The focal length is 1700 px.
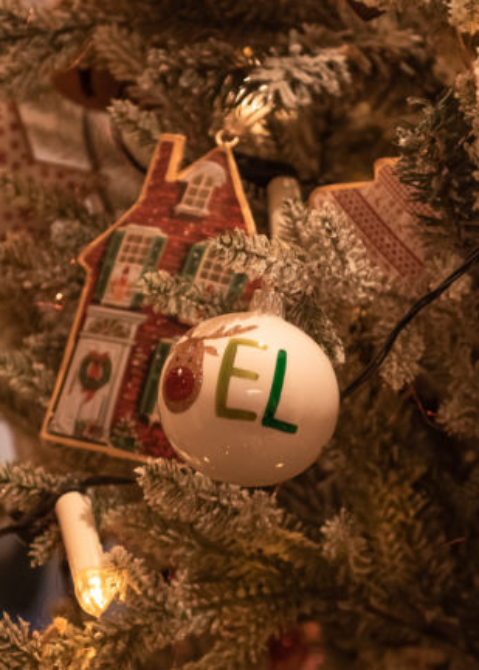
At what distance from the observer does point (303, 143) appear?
3.32ft

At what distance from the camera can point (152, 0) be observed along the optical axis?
94 centimetres

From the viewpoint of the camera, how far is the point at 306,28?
0.91 metres

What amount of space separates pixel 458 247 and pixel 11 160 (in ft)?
1.12

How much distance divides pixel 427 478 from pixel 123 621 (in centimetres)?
24

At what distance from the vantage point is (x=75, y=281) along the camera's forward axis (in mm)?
927

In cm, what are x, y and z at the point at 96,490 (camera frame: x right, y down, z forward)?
(-8, 8, 90)

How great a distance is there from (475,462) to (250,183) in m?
0.20

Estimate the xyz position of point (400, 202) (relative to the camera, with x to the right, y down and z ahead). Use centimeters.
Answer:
(7, -6, 80)

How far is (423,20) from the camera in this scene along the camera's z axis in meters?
0.86

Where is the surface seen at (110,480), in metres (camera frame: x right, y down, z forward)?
(-0.06, 0.07, 0.83)

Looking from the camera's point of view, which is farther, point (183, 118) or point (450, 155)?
point (183, 118)

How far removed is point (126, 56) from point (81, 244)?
0.34 feet

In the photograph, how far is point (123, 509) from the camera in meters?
0.82

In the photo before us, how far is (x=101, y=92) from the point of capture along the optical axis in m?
1.03

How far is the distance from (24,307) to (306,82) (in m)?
0.24

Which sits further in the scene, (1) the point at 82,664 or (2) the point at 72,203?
(2) the point at 72,203

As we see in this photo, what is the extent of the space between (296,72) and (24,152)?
24 centimetres

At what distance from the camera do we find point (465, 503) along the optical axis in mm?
942

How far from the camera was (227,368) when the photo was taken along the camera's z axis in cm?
68
